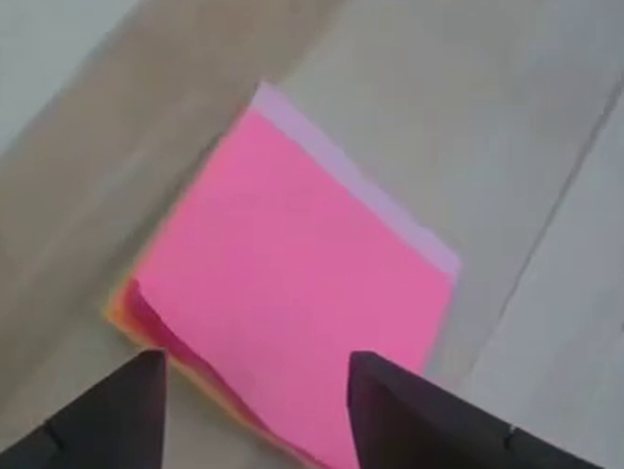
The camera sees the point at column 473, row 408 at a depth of 0.086 m.
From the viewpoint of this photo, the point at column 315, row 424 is 0.155 m away.
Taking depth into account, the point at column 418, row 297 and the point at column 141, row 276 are 0.078 m apart.
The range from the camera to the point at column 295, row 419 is 0.153 m.
